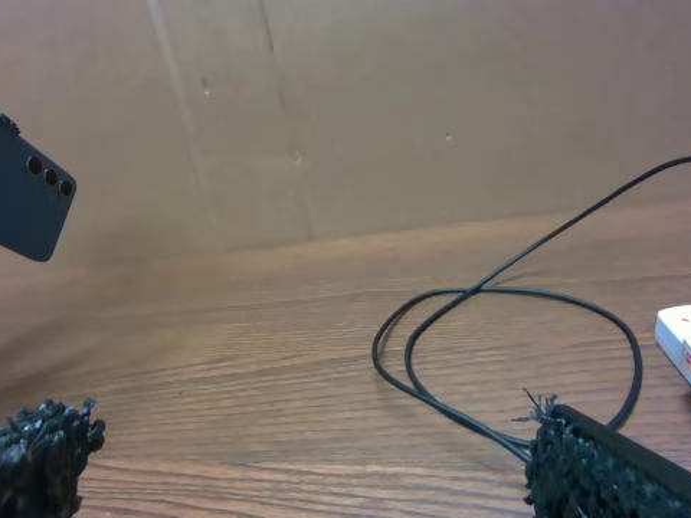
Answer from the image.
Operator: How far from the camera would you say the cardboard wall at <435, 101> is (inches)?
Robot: Around 22.1 in.
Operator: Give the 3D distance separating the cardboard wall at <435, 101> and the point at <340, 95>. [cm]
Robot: Around 11.5 cm.
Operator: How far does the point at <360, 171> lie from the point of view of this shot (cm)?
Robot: Around 61.3 cm.
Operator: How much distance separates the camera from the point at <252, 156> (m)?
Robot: Around 0.623 m.
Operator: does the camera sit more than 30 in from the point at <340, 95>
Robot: No.
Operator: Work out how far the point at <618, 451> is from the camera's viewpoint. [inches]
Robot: Around 3.0 in.
